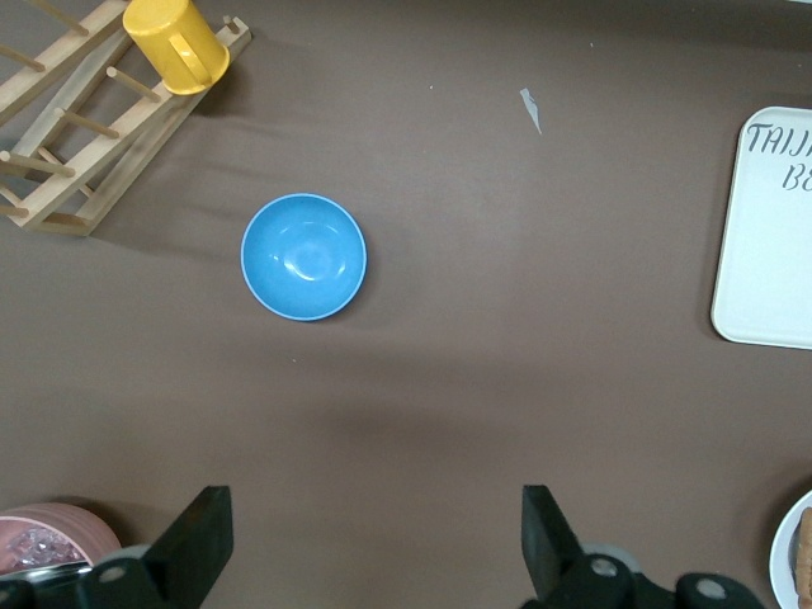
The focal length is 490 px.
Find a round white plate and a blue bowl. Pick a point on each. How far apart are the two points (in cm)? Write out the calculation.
Round white plate: pixel (782, 555), depth ≈ 56.5 cm
Blue bowl: pixel (302, 241), depth ≈ 55.6 cm
Offset in the image plane ≈ 65.9 cm
Depth offset = 56.5 − 55.6 = 0.9 cm
Straight-line distance = √(offset in the image plane² + depth offset²) = √(65.9² + 0.9²) = 65.9 cm
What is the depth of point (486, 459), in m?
0.59
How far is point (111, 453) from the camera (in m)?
0.60
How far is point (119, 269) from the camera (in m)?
0.58
